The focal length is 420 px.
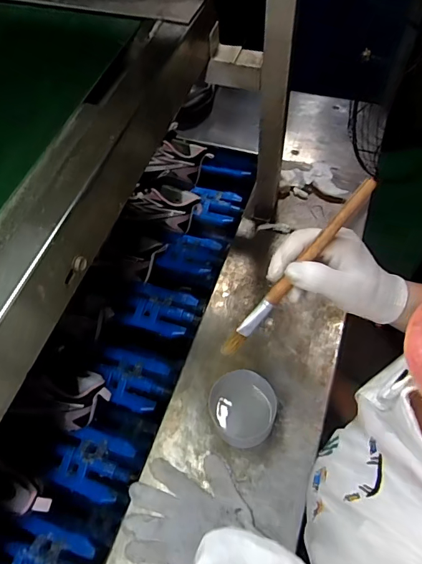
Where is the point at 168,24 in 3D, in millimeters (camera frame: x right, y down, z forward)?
(-54, -329, 528)

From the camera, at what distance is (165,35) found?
0.522 meters

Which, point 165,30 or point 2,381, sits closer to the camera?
point 2,381

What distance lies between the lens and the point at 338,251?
346 millimetres

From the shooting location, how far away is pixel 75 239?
398 millimetres

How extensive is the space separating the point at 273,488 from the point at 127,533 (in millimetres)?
211

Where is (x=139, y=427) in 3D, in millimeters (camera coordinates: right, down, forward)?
(-149, 305, 874)

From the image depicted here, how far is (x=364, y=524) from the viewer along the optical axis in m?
0.229

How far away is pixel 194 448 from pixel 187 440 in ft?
0.054

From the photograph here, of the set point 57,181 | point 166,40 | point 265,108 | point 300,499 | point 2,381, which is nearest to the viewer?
point 2,381

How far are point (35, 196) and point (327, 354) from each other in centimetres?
50.6

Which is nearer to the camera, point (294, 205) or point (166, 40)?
point (166, 40)

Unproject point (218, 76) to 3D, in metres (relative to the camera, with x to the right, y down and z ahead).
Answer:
(0.012, -0.318, 0.641)

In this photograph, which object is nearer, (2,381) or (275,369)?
(2,381)

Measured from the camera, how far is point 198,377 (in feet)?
2.233

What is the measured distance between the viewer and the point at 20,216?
15.11 inches

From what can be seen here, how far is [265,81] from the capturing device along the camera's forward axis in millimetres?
621

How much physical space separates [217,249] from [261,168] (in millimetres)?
202

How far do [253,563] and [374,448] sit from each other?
0.477 feet

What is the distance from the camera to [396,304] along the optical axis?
368 millimetres

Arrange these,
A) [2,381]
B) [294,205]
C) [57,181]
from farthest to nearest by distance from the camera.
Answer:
[294,205] → [57,181] → [2,381]

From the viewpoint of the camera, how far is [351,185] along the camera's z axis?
2.866 ft

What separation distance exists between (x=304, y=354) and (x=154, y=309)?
11.23 inches
